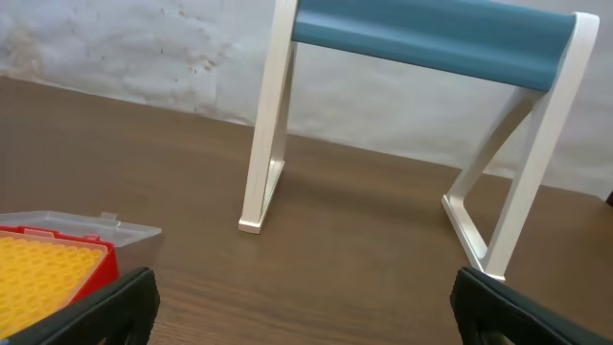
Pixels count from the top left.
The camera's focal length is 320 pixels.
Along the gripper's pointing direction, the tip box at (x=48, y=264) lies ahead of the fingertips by 8.5 centimetres.
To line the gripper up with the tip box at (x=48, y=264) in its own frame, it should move 18.1 centimetres left and 8.4 centimetres down.
